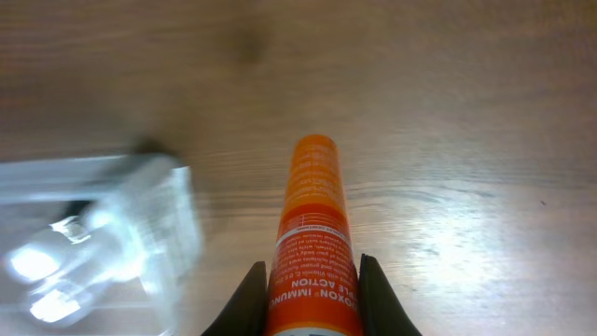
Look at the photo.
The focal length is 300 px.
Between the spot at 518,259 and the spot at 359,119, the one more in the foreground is the spot at 359,119.
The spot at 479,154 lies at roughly 25.9 centimetres from the camera.
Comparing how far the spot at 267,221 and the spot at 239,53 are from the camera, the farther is the spot at 267,221.
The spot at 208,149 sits 27.3 centimetres from the camera.
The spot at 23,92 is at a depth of 26.5 centimetres.
